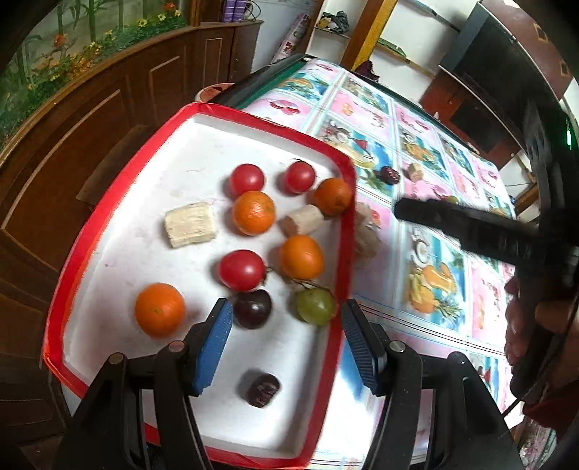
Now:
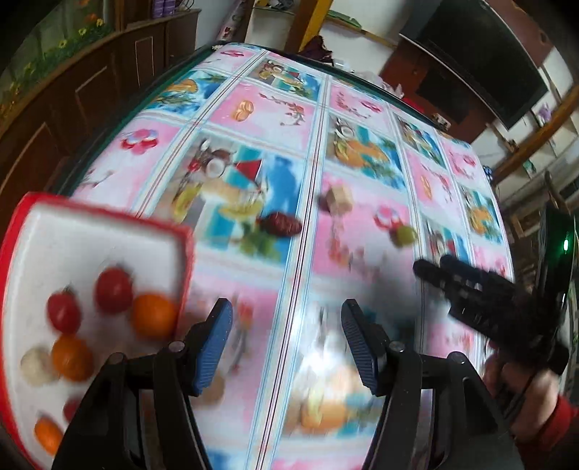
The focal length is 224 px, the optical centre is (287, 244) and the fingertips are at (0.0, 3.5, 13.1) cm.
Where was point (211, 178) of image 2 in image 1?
[342, 142]
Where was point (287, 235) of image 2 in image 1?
[391, 182]
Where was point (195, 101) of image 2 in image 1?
[315, 94]
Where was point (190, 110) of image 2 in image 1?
[314, 99]
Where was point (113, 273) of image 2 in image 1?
[304, 165]
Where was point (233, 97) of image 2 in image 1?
[338, 99]
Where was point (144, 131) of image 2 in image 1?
[286, 102]
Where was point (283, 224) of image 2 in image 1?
[392, 174]
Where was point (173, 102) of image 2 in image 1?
[300, 90]
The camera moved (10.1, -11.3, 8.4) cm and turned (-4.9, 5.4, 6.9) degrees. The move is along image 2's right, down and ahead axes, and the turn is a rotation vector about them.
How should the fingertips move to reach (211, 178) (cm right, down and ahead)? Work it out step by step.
Match in image 1: (342, 142)
Lens distortion: too large to triangulate
Depth: about 19.3 cm
Right of the camera: about -7.0 cm
Down from the camera: about -6.1 cm
Offset = (right, down, depth) - fingertips = (-7.0, -6.1, 19.3) - (0.0, 3.5, 13.1) = (-7.0, -9.6, 6.2) cm
Would closing now pinch that exact spot? no
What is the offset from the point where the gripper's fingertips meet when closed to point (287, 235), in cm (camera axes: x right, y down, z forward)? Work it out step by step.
Match in image 1: (391, 182)
Lens distortion: too large to triangulate
Depth: about 18.1 cm
Right of the camera = (x - centre x) * depth / focal length = (287 - 287) * 18.1 / 224 = 0.0 cm
Down from the camera = (y - centre y) * depth / focal length = (235 - 244) * 18.1 / 224 = -0.7 cm
Offset = (right, down, depth) - fingertips = (0.0, -0.7, 18.1) - (0.0, 3.5, 13.1) = (0.0, -4.2, 5.0) cm
Would closing now pinch that exact spot? no
